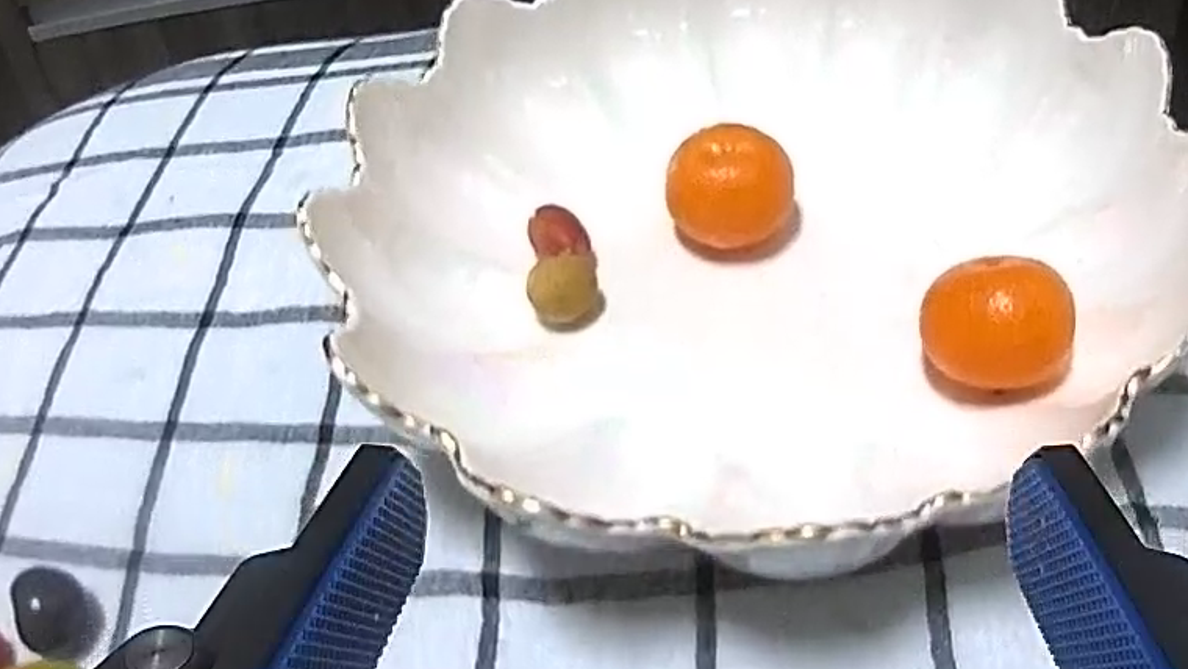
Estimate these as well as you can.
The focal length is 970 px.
- Quick check: width of the mandarin at column 994, row 319?
a. 13.4 cm
b. 7.8 cm
c. 23.1 cm
d. 4.5 cm
- d
